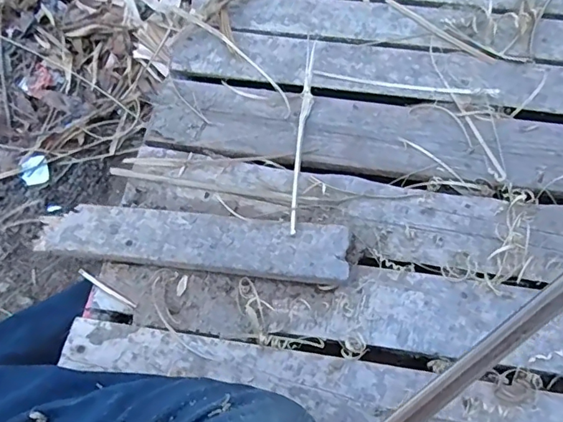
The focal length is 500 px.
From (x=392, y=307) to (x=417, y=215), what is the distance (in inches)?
4.00

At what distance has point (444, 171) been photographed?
0.520 m

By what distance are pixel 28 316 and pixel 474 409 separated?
1.649 feet

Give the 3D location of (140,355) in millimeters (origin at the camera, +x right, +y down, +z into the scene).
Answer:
(-123, 126, 435)

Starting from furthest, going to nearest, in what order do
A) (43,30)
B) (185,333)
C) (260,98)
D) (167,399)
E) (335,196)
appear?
1. (43,30)
2. (260,98)
3. (335,196)
4. (185,333)
5. (167,399)

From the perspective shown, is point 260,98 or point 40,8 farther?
point 40,8

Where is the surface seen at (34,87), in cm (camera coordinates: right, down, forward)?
(-48.3, -24.2, 97.8)

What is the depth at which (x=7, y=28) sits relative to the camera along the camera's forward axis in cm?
101.3

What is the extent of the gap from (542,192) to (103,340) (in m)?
0.454

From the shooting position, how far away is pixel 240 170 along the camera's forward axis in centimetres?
52.7

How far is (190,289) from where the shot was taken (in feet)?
1.511

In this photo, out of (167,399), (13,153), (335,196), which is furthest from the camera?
(13,153)

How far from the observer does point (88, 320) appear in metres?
0.449

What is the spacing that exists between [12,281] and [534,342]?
775mm

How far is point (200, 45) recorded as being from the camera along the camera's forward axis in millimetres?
610

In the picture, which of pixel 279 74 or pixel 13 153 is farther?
pixel 13 153

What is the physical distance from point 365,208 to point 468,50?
0.263 meters

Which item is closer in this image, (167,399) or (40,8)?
(167,399)

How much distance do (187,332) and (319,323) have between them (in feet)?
0.387

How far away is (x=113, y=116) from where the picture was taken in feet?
3.116

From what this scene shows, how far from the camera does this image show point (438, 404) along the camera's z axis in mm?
265

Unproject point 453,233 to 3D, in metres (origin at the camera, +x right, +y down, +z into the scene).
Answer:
(0.170, 0.022, 0.488)

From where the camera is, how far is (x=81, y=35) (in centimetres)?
102.1
